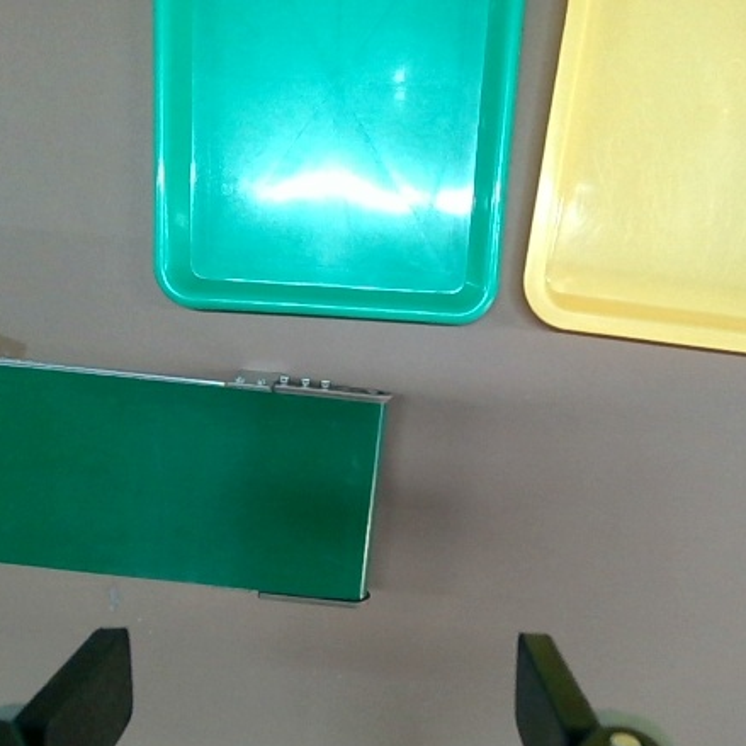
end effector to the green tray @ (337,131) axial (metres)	0.349
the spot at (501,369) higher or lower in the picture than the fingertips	higher
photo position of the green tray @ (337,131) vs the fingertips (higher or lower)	higher
